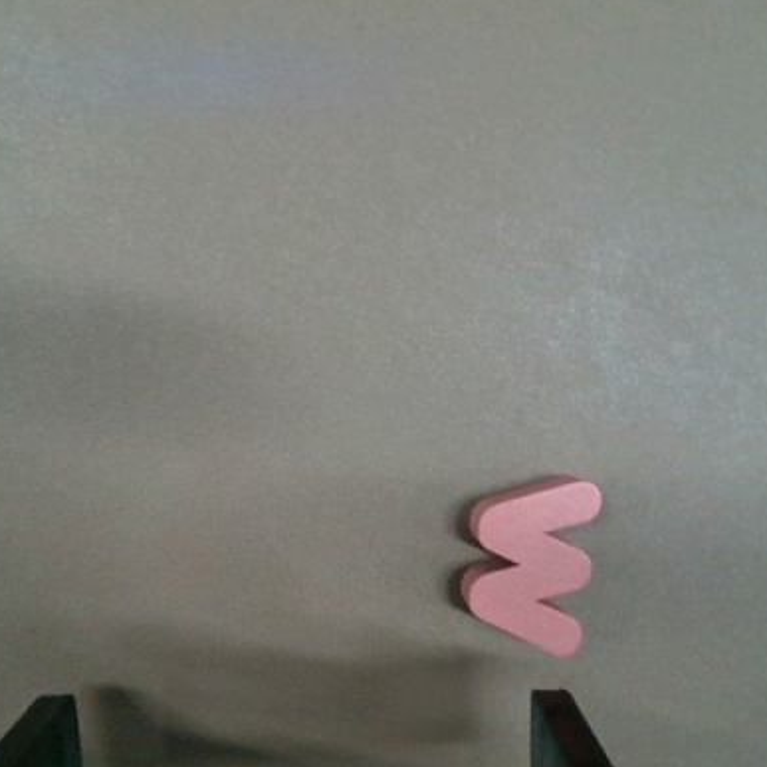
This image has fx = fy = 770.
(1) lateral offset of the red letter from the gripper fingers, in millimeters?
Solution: right by 46
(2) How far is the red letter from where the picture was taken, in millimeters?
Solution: 155
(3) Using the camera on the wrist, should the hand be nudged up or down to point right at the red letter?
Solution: up
